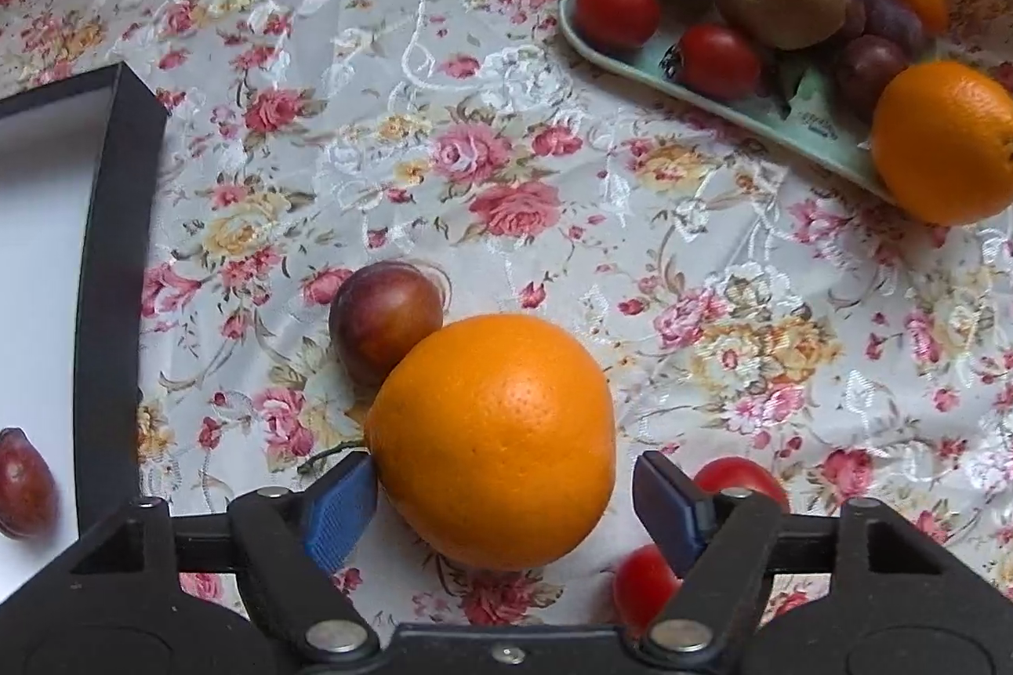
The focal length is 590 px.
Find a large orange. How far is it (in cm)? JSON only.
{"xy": [498, 444], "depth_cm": 12.7}
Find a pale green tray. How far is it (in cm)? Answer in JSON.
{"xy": [631, 66], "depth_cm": 21.4}
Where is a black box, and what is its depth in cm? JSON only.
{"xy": [114, 287], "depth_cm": 16.6}
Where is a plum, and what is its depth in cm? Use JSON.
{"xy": [384, 318], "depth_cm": 16.7}
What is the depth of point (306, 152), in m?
0.205
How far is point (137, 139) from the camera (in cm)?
17.4
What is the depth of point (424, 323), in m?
0.171
